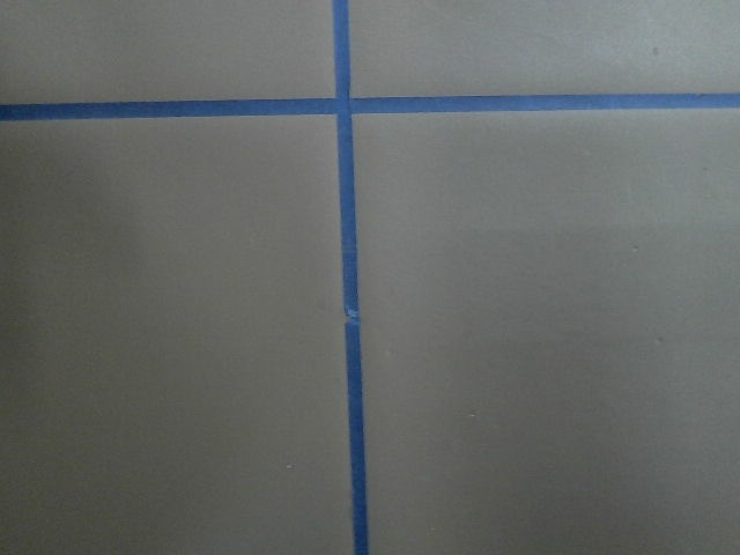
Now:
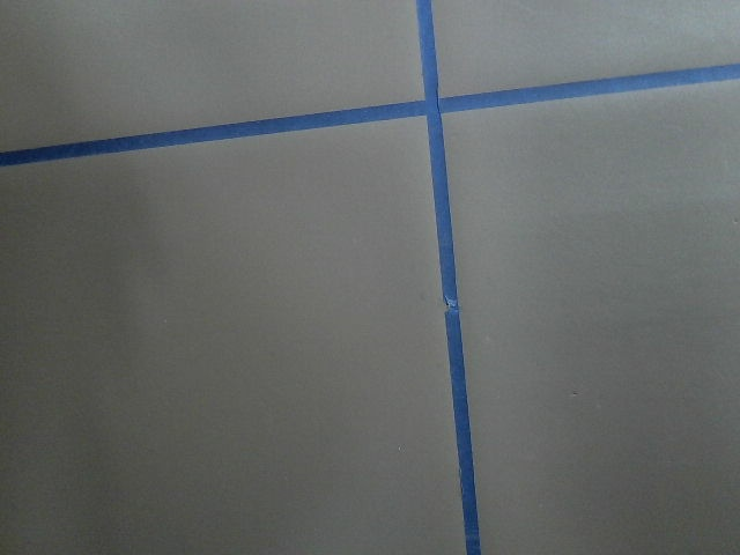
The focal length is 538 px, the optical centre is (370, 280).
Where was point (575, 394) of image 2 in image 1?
[472, 414]
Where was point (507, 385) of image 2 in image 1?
[404, 402]
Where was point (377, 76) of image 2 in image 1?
[287, 68]
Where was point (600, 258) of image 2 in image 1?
[504, 276]
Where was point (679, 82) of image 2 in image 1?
[589, 106]
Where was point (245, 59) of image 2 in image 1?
[143, 34]
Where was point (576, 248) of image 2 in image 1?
[481, 264]
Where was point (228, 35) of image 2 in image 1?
[125, 5]
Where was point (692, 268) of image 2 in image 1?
[591, 292]
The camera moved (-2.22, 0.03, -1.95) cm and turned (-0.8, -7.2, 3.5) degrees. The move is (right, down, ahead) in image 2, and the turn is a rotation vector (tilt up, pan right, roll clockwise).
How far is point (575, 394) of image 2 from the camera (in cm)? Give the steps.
In image 1: (472, 414)
Lens distortion: small
With the camera's turn undone = (472, 414) rotated by (0.8, 7.2, -3.5) degrees = (552, 402)
Shift in x = 552 - 575 = -23 px
Pixels from centre = 552 - 370 = 182 px
Depth = (focal length × move right - pixels from centre × move ahead) / shift = (538 × (-2.22) - 182 × (-1.95)) / (-23) = (-1194.36 - (-354.9)) / (-23) = -839.46 / (-23) = 36.5 cm
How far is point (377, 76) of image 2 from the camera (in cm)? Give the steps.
In image 1: (287, 68)
Lens distortion: small
With the camera's turn undone = (287, 68) rotated by (0.8, 7.2, -3.5) degrees = (342, 65)
Shift in x = 342 - 377 = -35 px
Pixels from centre = 342 - 370 = -28 px
Depth = (focal length × move right - pixels from centre × move ahead) / shift = (538 × (-2.22) - (-28) × (-1.95)) / (-35) = (-1194.36 - 54.6) / (-35) = -1248.96 / (-35) = 35.7 cm
